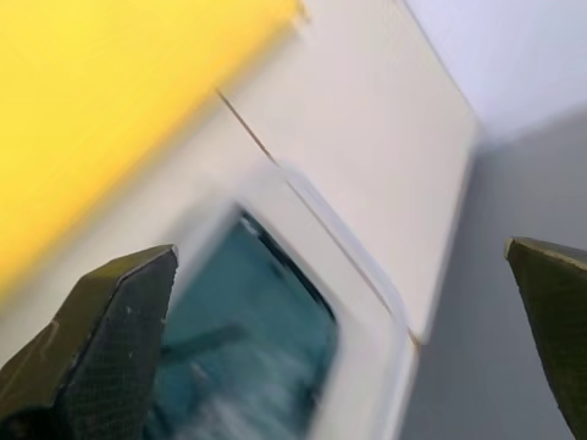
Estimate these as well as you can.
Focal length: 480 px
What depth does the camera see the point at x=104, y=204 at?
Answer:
8.0 in
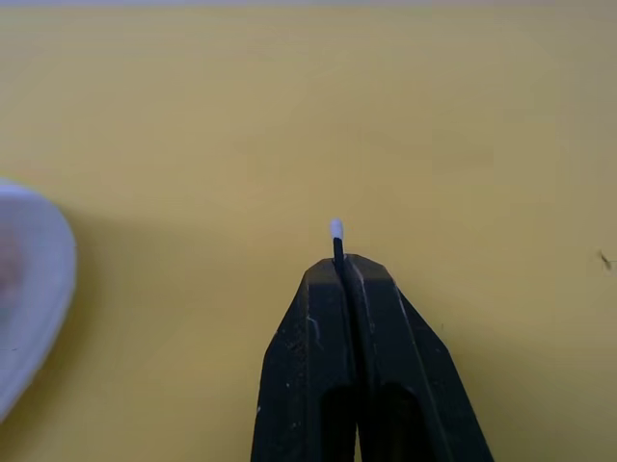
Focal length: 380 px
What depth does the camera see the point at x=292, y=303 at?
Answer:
3.1 in
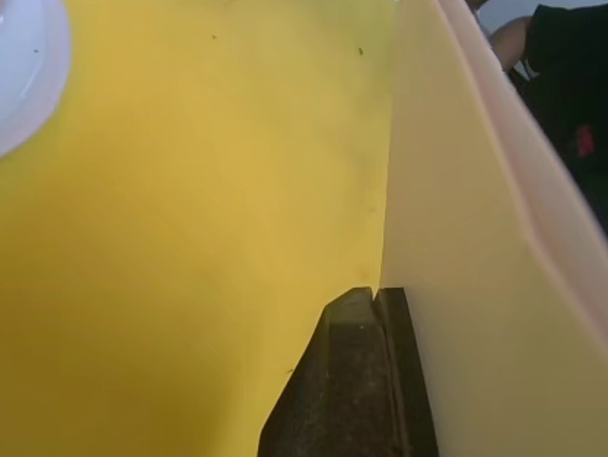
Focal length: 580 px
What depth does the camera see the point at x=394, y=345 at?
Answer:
2.6 in
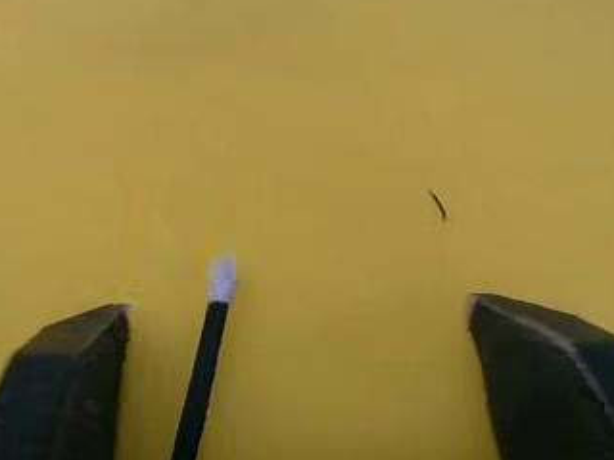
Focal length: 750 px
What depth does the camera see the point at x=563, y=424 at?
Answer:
3.1 in
